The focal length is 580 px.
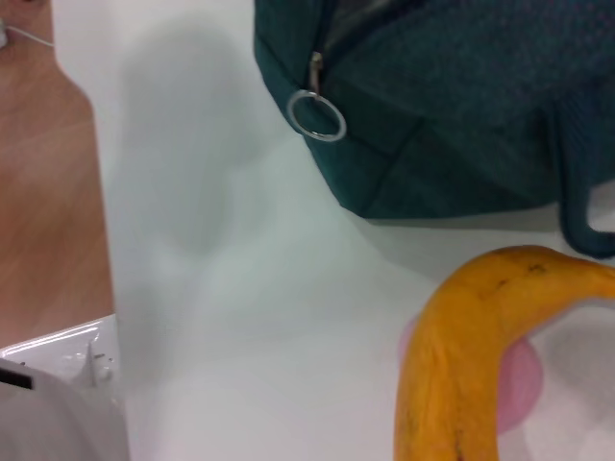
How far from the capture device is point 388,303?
0.34 meters

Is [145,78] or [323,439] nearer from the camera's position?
[323,439]

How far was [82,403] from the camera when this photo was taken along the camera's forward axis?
760 mm

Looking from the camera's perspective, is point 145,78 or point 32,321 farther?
point 32,321

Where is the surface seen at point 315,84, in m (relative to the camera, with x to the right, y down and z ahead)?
(0.001, -0.063, 0.245)

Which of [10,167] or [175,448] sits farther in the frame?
[10,167]

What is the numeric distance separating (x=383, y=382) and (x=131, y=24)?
0.32 m

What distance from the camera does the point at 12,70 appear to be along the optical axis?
4.602 ft

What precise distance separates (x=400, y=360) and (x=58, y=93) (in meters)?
1.28

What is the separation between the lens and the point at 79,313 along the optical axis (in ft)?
3.85

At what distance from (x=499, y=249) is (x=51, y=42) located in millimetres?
1394

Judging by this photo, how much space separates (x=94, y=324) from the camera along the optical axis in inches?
35.69

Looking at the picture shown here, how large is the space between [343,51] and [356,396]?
185 mm

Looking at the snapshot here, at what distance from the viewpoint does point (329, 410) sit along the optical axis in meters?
0.32

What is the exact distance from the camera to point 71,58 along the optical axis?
429 millimetres

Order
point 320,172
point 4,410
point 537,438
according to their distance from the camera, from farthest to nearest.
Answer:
point 4,410, point 320,172, point 537,438

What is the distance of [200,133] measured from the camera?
39.3 centimetres

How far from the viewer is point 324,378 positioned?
0.32m

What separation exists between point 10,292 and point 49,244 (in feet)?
0.40

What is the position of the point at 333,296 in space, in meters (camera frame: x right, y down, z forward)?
(0.012, 0.037, 0.341)

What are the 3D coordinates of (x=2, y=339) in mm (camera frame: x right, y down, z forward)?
(-620, 212, 1169)

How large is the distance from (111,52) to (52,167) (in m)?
0.96

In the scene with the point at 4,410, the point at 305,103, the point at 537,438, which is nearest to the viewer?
the point at 305,103
